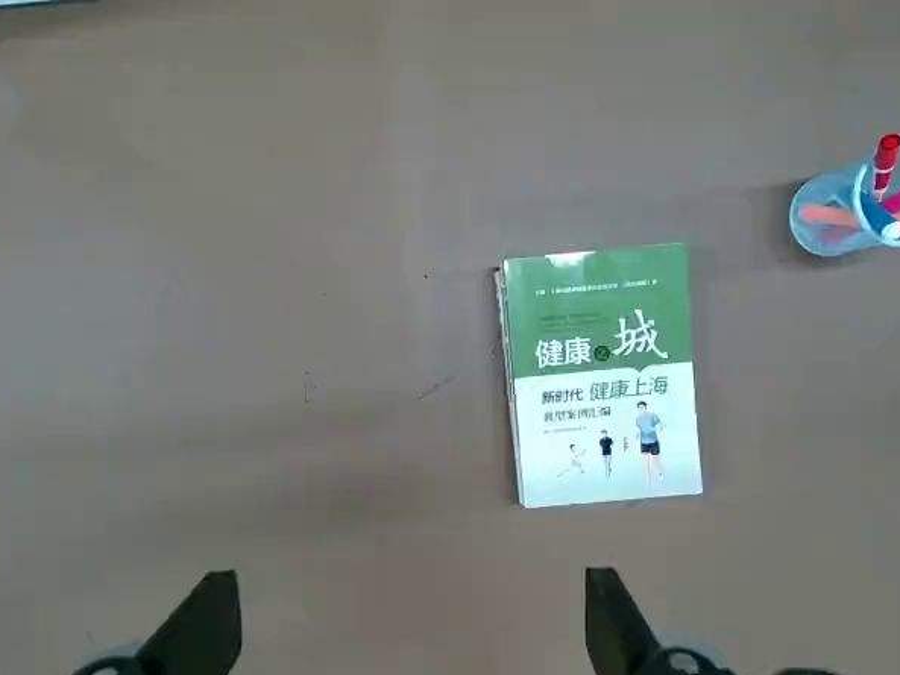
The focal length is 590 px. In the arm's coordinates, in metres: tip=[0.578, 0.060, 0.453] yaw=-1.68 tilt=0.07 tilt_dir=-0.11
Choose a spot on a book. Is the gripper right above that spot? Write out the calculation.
Book: at (597, 352)
Where the gripper would land: (443, 399)
Gap right in the picture ≈ 0.147 m
Gap up in the picture ≈ 0.047 m
Picture right, in the arm's axes = (cos(yaw), sin(yaw)) = (cos(-1.68), sin(-1.68)) = (-0.109, -0.994)
Picture up, in the arm's axes = (-sin(yaw), cos(yaw)) = (0.994, -0.109)
Move = gap right × picture right + gap up × picture up = 0.147 × (-0.109, -0.994) + 0.047 × (0.994, -0.109) = (0.031, -0.151) m
Target = tip + move = (0.578, 0.060) + (0.031, -0.151) = (0.609, -0.091) m
Length of the move = √(0.031² + (-0.151)²) = 0.154 m
Lined up (within 0.02 m)? 0.154 ≥ 0.02, so no
